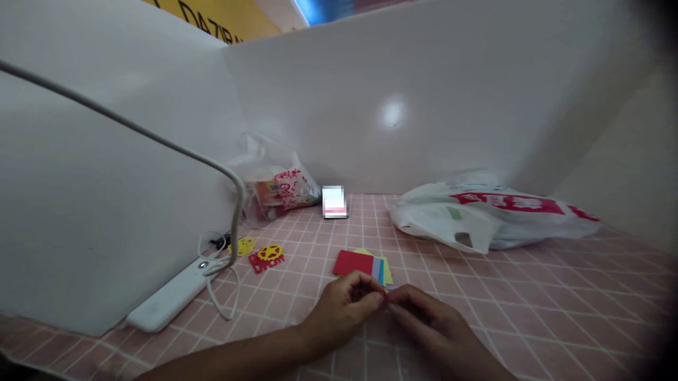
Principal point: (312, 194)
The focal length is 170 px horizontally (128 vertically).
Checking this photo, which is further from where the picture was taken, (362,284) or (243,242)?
(243,242)

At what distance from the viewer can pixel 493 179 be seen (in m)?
0.480

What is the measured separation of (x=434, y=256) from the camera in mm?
351

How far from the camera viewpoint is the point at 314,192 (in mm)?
544

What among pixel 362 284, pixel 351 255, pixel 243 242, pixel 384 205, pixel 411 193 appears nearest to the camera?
pixel 362 284

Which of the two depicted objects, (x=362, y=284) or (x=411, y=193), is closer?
(x=362, y=284)

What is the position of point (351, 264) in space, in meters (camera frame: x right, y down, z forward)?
(0.080, 0.193, 0.341)

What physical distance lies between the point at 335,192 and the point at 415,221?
287mm

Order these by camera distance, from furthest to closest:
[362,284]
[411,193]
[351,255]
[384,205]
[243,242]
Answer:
[384,205], [411,193], [243,242], [351,255], [362,284]

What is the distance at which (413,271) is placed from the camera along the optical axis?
32.2cm

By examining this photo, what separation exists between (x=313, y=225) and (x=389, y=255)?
0.716 feet

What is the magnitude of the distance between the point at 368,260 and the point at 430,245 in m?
0.159

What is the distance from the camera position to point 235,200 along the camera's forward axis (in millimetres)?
495

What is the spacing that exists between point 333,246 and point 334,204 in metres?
0.199

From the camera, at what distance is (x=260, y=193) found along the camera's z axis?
0.493 m

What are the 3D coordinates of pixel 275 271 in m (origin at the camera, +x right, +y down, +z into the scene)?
(-0.081, 0.222, 0.357)

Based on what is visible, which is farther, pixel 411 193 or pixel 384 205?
pixel 384 205

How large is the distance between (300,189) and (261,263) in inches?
10.54

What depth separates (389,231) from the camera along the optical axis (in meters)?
0.436

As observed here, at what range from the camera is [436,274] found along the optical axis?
31.4cm

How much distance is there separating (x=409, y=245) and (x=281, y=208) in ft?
1.209

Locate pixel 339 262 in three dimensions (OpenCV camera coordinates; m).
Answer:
(0.055, 0.193, 0.351)

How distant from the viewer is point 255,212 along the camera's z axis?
507 millimetres
